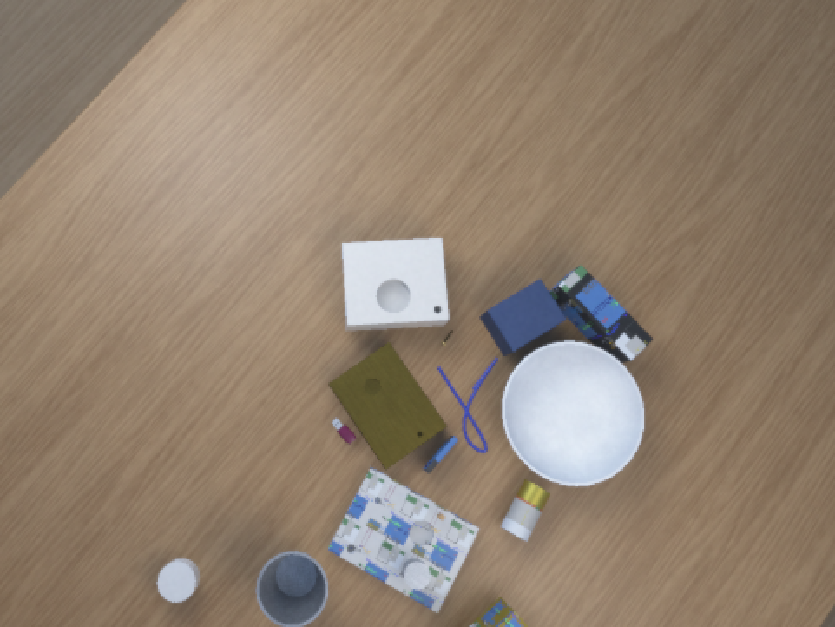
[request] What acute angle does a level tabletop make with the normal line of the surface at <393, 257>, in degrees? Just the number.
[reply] 90
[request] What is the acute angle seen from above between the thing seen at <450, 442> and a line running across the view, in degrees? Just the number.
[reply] 49
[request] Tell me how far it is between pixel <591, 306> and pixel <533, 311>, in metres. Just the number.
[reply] 0.06
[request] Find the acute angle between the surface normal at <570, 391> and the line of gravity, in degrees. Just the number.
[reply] 2
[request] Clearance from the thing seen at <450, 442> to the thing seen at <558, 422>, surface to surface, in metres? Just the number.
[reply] 0.05
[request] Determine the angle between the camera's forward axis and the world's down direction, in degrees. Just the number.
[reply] 10
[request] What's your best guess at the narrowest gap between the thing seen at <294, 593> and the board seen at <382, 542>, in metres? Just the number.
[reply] 0.02
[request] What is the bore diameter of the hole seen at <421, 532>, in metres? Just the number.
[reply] 0.03
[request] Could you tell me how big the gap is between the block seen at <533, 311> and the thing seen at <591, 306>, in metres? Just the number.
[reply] 0.01
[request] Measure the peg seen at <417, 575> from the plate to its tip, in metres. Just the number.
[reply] 0.03
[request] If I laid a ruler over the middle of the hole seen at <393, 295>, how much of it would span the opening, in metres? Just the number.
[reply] 0.04
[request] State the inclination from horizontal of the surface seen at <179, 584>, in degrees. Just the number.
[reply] 0
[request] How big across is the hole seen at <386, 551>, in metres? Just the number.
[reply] 0.02
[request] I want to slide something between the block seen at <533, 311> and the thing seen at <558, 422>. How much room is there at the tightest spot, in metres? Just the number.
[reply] 0.01
